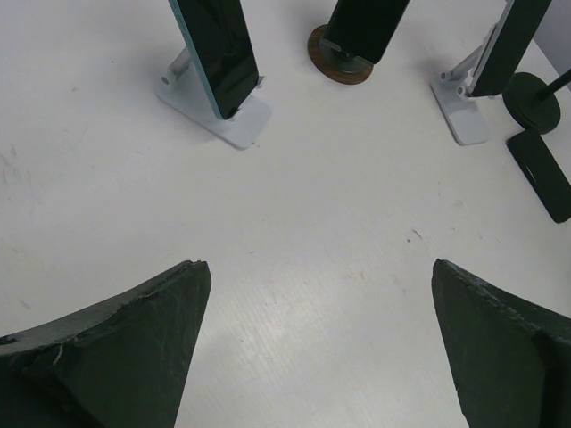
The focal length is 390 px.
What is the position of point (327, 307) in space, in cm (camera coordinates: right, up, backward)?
(4.3, -9.3, -38.4)

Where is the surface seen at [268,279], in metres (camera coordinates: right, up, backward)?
(-0.016, -0.063, -0.377)

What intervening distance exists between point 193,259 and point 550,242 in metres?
0.479

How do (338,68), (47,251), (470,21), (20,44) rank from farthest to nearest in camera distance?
1. (470,21)
2. (338,68)
3. (20,44)
4. (47,251)

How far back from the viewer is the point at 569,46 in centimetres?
66.9

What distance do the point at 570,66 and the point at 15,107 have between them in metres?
0.859

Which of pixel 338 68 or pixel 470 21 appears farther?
pixel 470 21

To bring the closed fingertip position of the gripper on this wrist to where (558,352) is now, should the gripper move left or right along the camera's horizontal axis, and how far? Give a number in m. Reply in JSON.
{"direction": "right", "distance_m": 0.036}

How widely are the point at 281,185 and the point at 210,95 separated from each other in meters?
0.119

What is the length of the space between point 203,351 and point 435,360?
0.240 m

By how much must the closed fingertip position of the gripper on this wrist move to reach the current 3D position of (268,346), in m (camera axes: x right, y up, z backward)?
(-0.028, -0.101, -0.207)

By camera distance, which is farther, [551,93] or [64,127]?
[551,93]

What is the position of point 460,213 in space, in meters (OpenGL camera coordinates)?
(0.224, 0.001, -0.477)

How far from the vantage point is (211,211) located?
1.264 feet

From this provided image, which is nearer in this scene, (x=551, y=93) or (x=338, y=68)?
(x=338, y=68)

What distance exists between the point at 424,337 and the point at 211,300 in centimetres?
22.6

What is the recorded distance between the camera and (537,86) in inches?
23.54

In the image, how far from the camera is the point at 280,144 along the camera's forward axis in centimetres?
43.4

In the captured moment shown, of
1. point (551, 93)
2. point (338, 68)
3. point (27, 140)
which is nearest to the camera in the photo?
point (27, 140)

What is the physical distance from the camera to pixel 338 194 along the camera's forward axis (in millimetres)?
434

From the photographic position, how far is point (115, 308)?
0.315 feet

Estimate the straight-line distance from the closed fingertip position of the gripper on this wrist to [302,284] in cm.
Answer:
24.2

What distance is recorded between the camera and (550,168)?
0.550m

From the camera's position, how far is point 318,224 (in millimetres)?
414

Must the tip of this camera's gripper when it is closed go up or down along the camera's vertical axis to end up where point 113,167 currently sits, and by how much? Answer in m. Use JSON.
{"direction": "up", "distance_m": 0.063}

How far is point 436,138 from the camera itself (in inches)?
20.06

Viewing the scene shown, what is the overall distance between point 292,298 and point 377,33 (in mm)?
309
